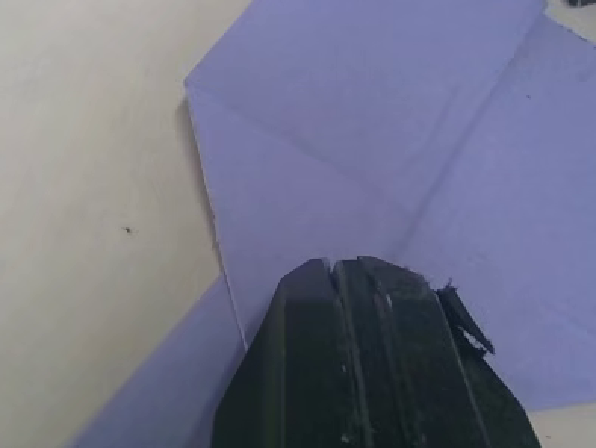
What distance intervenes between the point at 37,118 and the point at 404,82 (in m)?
0.068

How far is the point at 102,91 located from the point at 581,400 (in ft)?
0.319

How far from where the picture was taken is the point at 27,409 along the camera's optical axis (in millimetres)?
84

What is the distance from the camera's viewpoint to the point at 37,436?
0.270ft

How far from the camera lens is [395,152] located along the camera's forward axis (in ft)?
0.356

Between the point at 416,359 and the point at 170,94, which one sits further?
the point at 170,94

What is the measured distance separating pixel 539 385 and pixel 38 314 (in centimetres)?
7.9

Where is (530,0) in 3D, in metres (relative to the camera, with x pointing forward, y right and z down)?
(0.132, 0.052, -0.050)

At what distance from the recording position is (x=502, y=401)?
0.210 ft

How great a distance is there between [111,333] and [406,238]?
0.166 ft

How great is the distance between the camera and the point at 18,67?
109 millimetres

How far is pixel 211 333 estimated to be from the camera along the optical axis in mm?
91

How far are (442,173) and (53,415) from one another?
7.5 cm

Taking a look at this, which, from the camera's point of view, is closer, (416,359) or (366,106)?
(416,359)

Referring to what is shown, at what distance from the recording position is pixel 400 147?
109 millimetres

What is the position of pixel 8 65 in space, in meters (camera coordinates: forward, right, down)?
(0.109, -0.053, -0.029)

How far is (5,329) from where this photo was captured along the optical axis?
8.9 centimetres

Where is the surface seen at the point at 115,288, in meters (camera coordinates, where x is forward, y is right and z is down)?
(0.093, -0.028, 0.010)

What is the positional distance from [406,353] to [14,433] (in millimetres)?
56

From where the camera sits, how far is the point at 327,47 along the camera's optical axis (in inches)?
4.53

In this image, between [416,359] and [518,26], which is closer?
[416,359]
